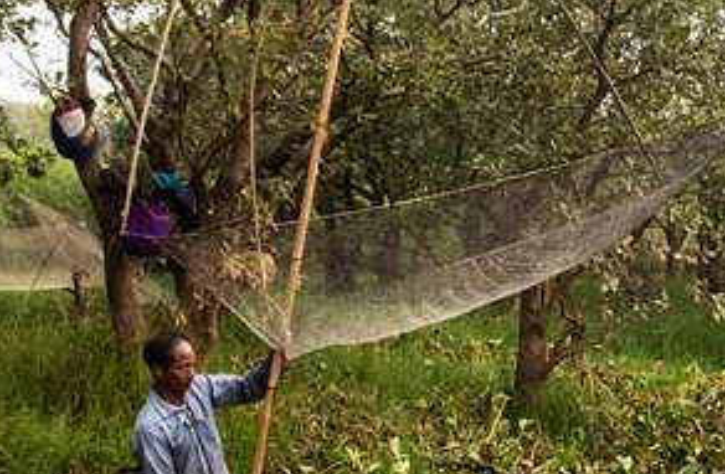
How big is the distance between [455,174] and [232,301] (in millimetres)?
3323

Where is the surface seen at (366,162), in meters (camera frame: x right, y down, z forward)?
(0.03, -0.55, 9.00)

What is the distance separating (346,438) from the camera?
6.51m

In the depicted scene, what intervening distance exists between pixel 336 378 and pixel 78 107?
258 centimetres

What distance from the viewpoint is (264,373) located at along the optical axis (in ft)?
13.1

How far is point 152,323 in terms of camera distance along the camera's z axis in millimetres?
7828

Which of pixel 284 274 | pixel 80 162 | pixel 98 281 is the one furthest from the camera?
pixel 98 281

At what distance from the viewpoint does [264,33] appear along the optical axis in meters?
5.78

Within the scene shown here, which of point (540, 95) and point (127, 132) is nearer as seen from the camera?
point (540, 95)

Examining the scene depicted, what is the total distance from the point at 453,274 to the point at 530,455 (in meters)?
2.34

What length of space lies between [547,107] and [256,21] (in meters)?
2.05

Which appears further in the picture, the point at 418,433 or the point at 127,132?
the point at 127,132

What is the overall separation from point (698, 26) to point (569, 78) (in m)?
1.15

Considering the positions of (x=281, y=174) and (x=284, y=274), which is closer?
(x=284, y=274)

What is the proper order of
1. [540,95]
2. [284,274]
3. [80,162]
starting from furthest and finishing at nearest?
[540,95] > [80,162] > [284,274]

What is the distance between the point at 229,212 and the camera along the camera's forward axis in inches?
278

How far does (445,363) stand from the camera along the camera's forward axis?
8.28 m

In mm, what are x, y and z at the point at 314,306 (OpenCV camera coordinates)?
(-196, 285, 4898)

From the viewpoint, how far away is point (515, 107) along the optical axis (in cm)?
760

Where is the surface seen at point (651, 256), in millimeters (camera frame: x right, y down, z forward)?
(1886, 128, 7715)

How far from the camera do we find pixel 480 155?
7.50m

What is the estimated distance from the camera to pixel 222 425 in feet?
20.1

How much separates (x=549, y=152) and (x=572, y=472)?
1.96 meters
